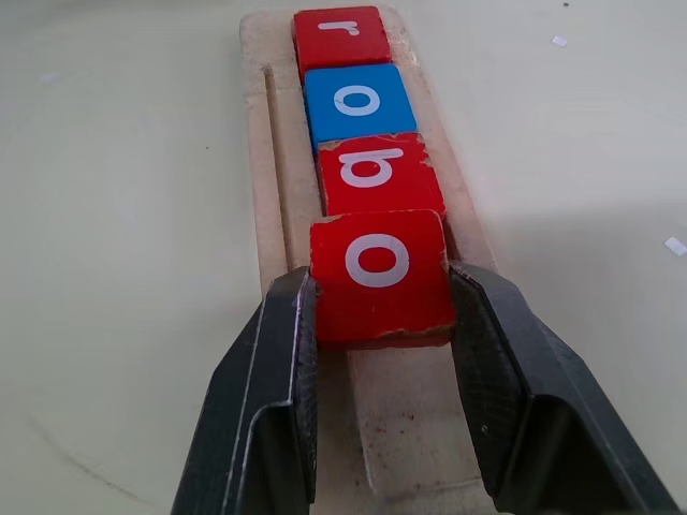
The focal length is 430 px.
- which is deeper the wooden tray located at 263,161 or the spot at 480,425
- The wooden tray located at 263,161
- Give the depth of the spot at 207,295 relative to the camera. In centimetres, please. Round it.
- ~11 cm
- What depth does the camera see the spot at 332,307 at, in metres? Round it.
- ~0.09 m
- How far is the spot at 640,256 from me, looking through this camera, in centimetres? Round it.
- ~12 cm
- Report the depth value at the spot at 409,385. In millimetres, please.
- ~96 mm
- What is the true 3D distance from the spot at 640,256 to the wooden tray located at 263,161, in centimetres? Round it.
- ~11 cm
